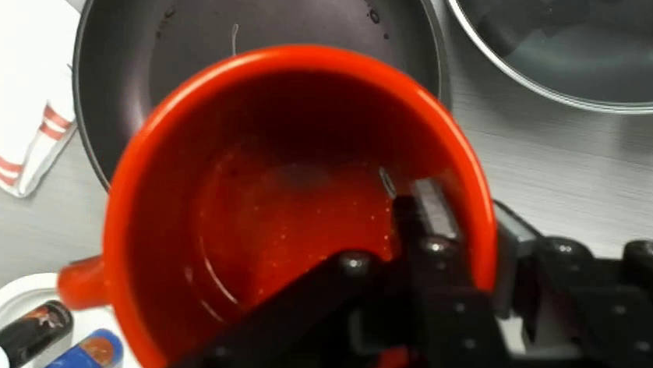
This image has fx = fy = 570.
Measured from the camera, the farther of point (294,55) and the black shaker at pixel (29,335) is the black shaker at pixel (29,335).
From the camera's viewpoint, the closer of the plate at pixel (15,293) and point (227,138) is point (227,138).
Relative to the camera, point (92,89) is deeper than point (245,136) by 30.7 cm.
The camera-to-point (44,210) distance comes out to 59.2 cm.
